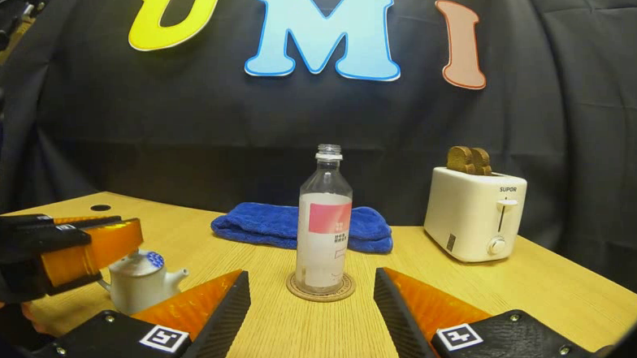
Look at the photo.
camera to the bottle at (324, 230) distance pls 24.8 cm
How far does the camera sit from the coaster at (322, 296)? 26.1 cm
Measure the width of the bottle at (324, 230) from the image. 5.1 cm
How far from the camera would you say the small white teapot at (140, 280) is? 16.4 cm
